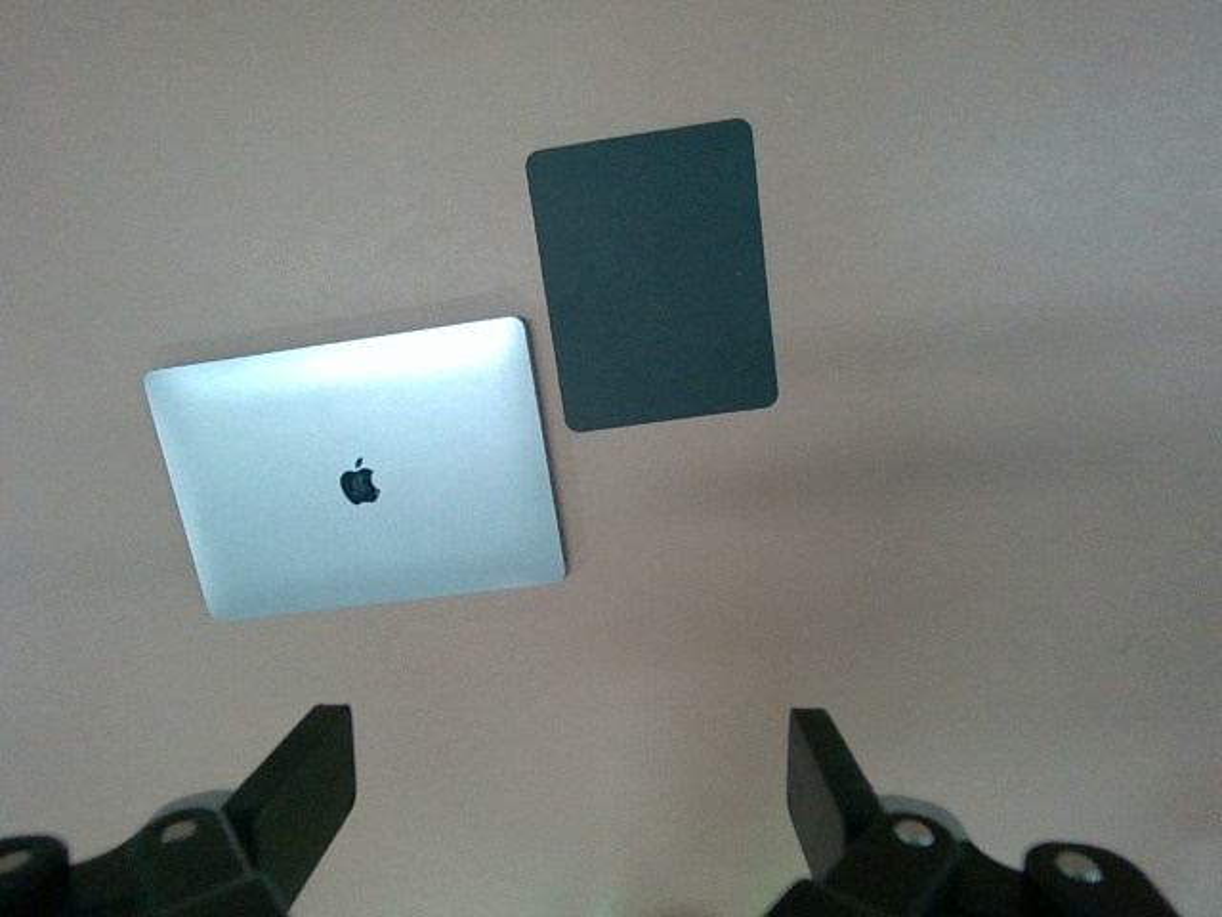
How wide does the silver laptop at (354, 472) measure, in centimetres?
around 21.0 cm
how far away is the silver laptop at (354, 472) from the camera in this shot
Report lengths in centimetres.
around 58.5 cm
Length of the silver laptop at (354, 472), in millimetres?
around 305 mm
